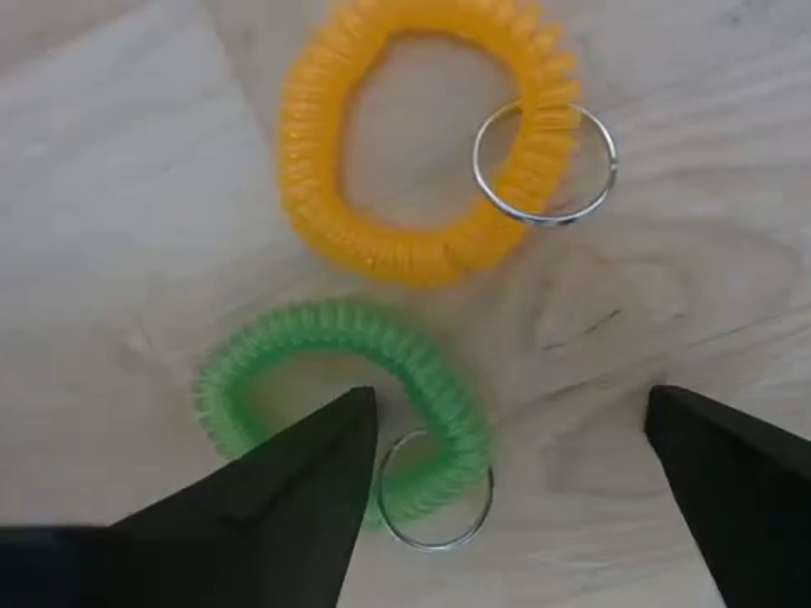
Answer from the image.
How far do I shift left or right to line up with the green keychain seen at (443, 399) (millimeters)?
left 13 millimeters
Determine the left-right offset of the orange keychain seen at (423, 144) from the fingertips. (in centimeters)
left 1.7 centimeters
